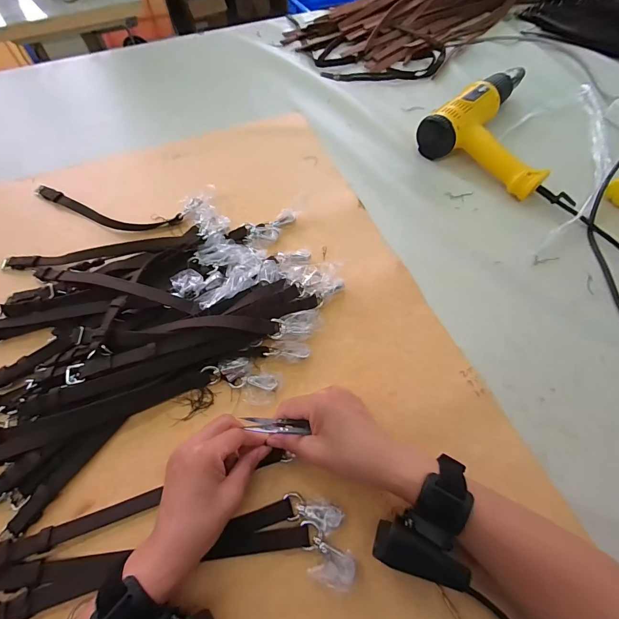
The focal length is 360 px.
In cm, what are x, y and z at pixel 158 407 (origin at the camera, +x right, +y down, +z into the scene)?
(-16.9, 10.8, 39.4)

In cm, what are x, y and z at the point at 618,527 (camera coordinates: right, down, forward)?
(26.1, 18.4, 31.9)

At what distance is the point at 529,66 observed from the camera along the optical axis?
717 millimetres

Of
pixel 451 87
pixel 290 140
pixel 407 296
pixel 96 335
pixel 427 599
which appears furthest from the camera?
pixel 451 87

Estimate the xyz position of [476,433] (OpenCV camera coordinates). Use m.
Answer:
(0.168, 0.124, 0.371)

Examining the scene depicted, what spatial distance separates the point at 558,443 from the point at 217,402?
350mm

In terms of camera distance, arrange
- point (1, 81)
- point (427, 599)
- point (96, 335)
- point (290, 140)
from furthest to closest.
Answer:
point (1, 81)
point (290, 140)
point (96, 335)
point (427, 599)

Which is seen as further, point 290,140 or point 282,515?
point 290,140

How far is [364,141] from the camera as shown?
63.2cm

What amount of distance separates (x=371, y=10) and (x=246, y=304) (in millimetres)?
829

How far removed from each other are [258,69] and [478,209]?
0.55 metres

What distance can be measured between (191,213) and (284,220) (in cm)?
14.6

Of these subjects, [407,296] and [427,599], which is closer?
[427,599]

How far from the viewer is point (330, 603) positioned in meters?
0.30

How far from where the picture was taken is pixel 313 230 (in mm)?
525

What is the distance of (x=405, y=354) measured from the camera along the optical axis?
42.0 cm

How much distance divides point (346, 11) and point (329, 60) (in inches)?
8.04

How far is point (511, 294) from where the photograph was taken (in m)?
0.46

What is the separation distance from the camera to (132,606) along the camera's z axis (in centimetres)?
26.2

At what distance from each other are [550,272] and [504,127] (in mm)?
319

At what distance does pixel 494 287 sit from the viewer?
0.48 meters

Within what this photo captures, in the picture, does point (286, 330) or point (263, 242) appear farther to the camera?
point (263, 242)

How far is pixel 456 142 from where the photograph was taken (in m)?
0.56
